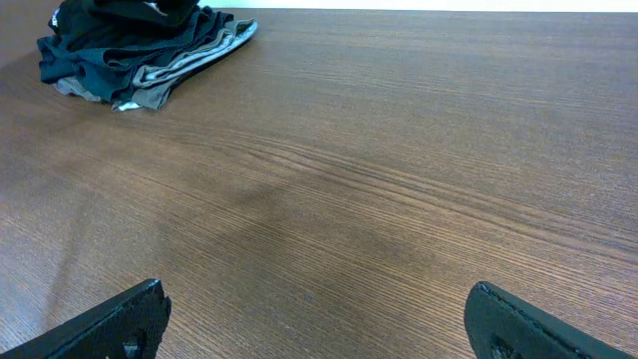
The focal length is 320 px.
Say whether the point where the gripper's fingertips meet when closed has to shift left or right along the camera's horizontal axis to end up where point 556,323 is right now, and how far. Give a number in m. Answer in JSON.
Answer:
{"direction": "right", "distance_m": 0.051}

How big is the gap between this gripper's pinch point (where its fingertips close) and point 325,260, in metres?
0.162

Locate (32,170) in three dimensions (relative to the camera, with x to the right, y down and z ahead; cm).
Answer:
(-36.7, -1.1, 41.4)

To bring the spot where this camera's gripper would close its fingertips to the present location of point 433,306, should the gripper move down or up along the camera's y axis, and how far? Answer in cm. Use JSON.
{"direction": "down", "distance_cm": 5.1}

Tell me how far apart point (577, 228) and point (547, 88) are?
190 millimetres

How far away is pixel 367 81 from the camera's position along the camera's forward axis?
1.398 ft

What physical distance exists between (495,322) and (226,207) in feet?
0.868

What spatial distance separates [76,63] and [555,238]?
603mm

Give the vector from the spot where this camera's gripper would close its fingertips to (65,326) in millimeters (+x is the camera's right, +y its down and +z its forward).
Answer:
(-50, -5, -31)

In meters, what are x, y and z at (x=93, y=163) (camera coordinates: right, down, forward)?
(-0.279, -0.019, 0.402)

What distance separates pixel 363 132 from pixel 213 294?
8.63 inches

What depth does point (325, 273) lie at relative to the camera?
0.246 meters

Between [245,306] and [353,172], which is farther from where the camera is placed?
[353,172]

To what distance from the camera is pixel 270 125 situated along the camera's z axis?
39.4 centimetres

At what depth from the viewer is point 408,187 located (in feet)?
0.950

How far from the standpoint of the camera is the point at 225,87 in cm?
48.0

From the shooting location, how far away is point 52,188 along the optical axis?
1.241 feet

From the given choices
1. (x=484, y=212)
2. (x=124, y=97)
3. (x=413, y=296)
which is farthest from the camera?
(x=124, y=97)

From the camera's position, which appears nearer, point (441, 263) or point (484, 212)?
point (441, 263)

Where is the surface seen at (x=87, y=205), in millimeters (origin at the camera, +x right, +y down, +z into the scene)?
(-248, 30, 348)

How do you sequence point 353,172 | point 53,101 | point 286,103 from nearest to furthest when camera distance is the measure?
1. point 353,172
2. point 286,103
3. point 53,101

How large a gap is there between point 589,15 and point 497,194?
37.7cm

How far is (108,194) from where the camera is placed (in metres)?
0.354

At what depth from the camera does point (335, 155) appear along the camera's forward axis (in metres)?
0.337

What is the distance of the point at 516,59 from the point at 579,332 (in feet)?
1.416

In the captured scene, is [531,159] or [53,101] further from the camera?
[53,101]

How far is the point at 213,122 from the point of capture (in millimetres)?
419
